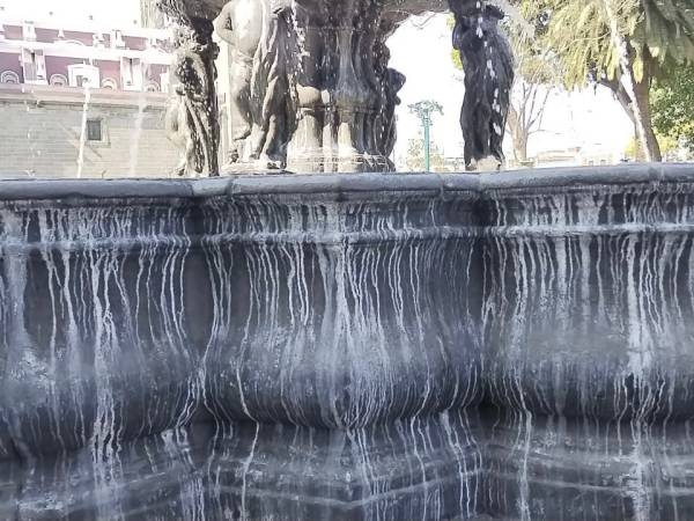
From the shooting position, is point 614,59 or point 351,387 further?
point 614,59

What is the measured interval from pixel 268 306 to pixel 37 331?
0.70 m

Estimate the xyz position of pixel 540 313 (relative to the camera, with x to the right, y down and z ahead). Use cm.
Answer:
(62, 17, 249)

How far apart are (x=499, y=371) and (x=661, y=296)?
559 mm

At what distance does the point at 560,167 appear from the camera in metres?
2.36

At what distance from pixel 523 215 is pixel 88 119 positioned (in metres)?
25.5

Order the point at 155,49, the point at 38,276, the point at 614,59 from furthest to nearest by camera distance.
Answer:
the point at 155,49 > the point at 614,59 > the point at 38,276

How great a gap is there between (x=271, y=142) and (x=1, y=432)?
2.78m

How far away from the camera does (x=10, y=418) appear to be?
222 cm

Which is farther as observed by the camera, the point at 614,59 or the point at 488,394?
the point at 614,59

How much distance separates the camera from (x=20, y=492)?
7.39 ft

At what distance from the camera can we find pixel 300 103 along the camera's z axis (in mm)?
5180

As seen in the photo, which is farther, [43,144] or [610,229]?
[43,144]

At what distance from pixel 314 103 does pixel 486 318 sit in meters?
2.89

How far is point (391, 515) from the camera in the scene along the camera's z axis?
7.83 feet

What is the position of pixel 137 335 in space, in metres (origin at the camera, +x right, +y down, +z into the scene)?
(-0.66, 0.23, 2.43)

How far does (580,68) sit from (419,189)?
17.7m

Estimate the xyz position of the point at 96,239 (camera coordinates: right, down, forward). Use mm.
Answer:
(-737, -63, 2287)

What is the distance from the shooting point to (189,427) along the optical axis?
2605mm

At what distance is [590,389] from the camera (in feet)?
7.78

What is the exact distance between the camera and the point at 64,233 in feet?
7.32

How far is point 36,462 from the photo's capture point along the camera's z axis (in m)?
2.29

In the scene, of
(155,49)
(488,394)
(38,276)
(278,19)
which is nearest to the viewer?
(38,276)
